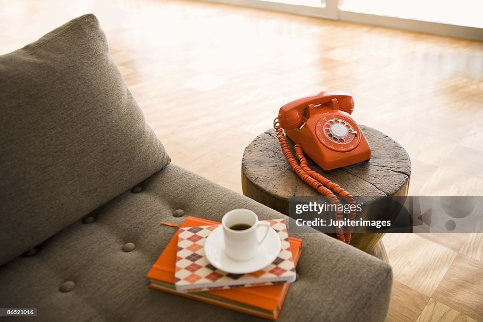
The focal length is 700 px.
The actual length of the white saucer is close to 12 cm.
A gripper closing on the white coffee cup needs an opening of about 7 cm.
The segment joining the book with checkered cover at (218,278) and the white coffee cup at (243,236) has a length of 8 cm.
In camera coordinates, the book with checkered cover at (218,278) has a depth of 110 cm.
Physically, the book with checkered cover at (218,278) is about 19 cm in length.
